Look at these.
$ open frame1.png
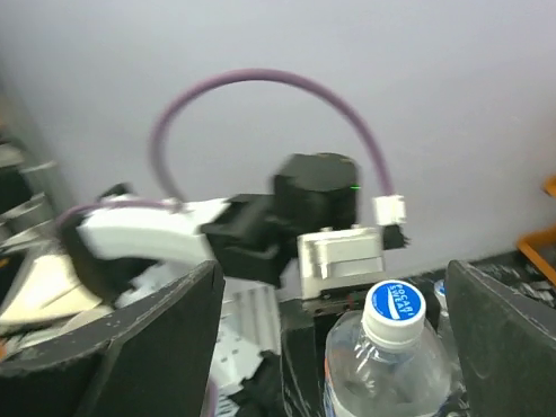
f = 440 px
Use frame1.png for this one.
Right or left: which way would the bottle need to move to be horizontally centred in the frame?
left
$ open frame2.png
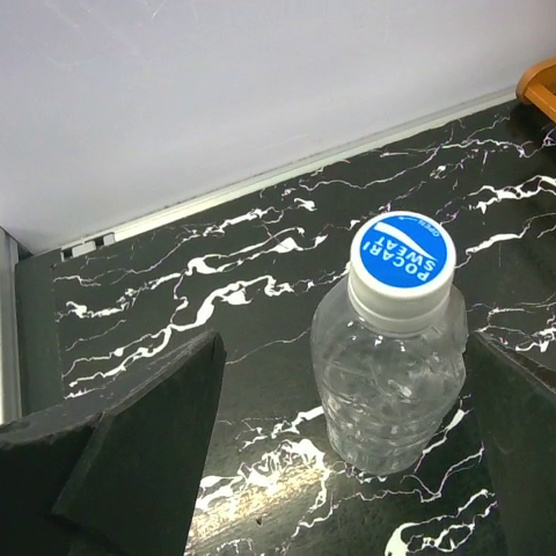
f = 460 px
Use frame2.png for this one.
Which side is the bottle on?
right
